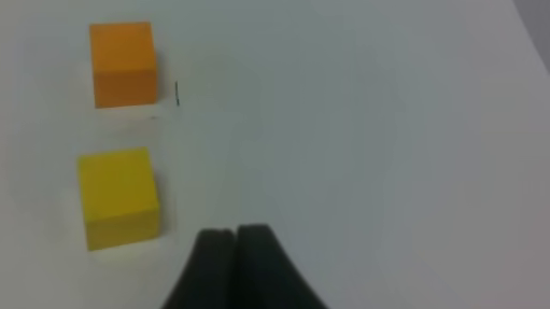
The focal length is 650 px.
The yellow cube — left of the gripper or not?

yes

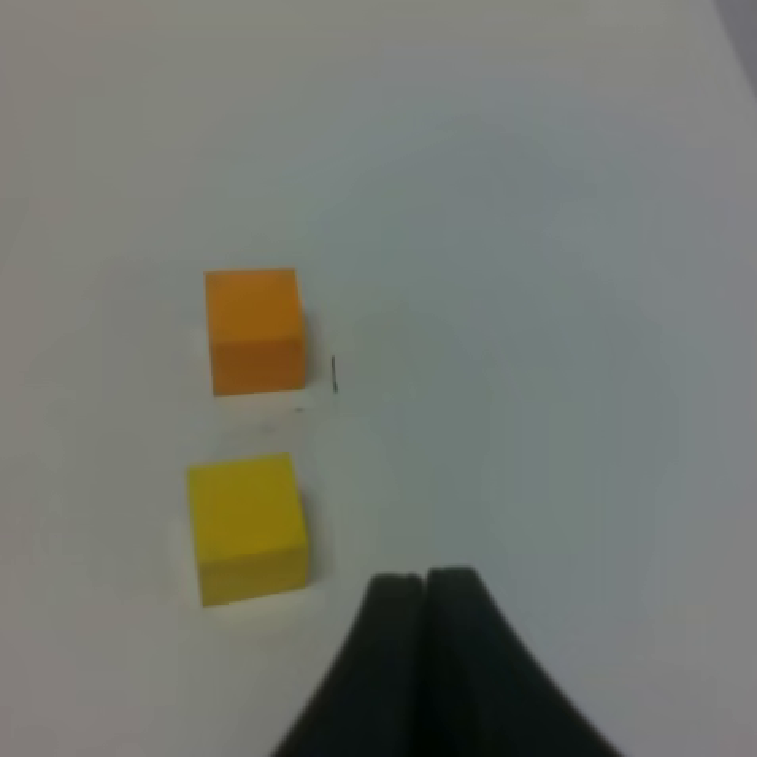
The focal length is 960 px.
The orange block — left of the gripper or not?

yes

